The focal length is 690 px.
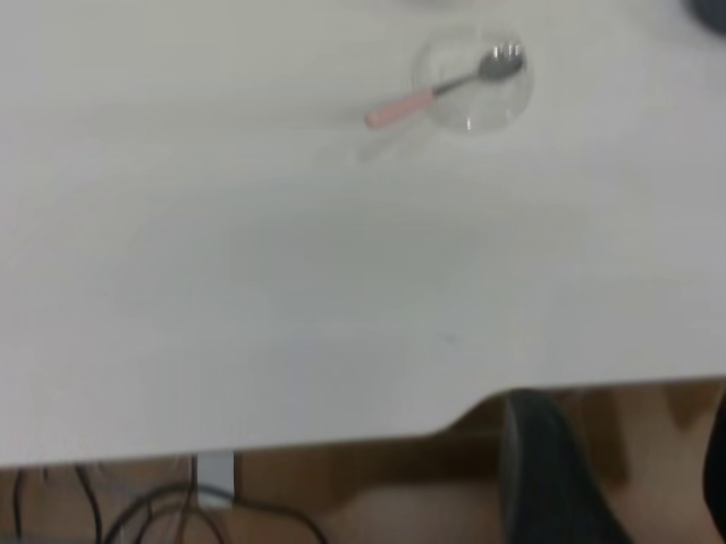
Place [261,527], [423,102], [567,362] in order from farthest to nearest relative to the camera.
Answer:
[261,527] → [423,102] → [567,362]

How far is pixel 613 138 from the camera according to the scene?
1.675 ft

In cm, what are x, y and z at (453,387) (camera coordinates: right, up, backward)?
(5.4, -7.0, -45.4)

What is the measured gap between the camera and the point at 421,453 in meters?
1.171

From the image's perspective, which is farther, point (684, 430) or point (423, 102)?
point (684, 430)

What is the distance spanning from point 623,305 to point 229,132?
0.301 meters

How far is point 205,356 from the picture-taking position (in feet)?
1.493

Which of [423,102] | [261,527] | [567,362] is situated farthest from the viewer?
[261,527]

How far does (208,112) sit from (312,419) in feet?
0.771

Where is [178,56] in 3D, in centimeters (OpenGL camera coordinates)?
(-14.2, 16.7, -52.0)

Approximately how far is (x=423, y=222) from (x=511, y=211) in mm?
63

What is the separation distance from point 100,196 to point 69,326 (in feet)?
0.306

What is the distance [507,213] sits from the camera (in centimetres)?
49.1

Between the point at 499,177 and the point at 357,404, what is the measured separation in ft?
0.627

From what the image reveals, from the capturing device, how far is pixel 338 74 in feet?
1.708

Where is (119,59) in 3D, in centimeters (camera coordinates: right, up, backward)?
(-18.5, 16.3, -51.7)

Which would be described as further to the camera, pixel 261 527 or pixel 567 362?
pixel 261 527

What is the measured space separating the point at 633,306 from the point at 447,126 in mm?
182

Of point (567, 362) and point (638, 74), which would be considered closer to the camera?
point (567, 362)

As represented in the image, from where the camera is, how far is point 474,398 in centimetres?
45.3

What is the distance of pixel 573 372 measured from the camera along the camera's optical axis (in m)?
0.459

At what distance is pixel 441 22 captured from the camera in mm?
536

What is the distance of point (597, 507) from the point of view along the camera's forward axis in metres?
0.087
